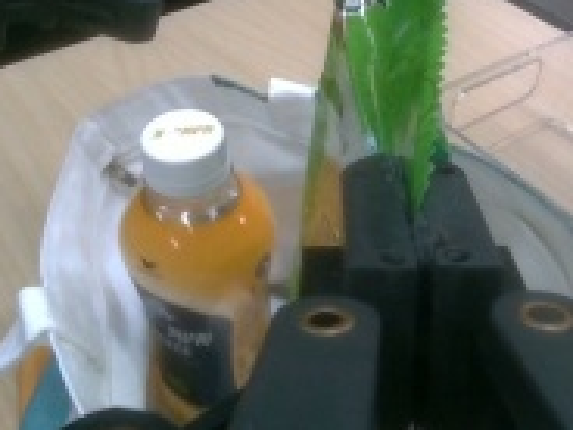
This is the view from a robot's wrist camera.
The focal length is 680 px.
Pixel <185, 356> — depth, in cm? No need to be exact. 29
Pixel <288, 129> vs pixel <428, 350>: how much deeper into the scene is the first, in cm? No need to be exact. 24
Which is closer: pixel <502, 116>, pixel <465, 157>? pixel <465, 157>
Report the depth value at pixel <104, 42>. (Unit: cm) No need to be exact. 58
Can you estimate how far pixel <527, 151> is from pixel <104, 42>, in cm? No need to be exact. 36
